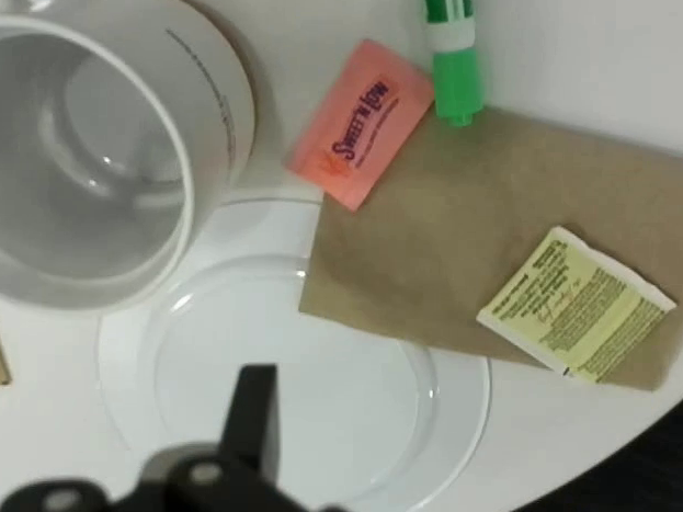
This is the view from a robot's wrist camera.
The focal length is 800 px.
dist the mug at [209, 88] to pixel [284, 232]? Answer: Close to 0.107 m.
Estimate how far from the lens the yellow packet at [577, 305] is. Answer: Its depth is about 0.346 m.
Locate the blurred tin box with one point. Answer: This image doesn't seem to have a blurred tin box in it.
